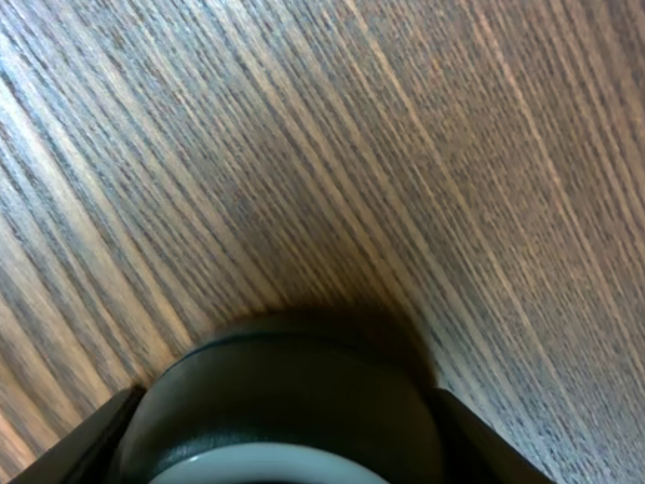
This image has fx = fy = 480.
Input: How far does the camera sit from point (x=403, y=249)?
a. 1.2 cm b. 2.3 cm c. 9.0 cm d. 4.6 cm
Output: c.
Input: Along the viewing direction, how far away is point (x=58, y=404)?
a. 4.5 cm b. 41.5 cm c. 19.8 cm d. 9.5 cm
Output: d.
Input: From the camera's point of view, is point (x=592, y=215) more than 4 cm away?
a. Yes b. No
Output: a.
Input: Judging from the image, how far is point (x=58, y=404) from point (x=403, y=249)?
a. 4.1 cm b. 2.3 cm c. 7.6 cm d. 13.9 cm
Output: c.
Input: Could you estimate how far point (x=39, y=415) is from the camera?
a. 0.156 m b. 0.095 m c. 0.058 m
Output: b.
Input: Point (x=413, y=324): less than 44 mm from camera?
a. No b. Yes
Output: a.
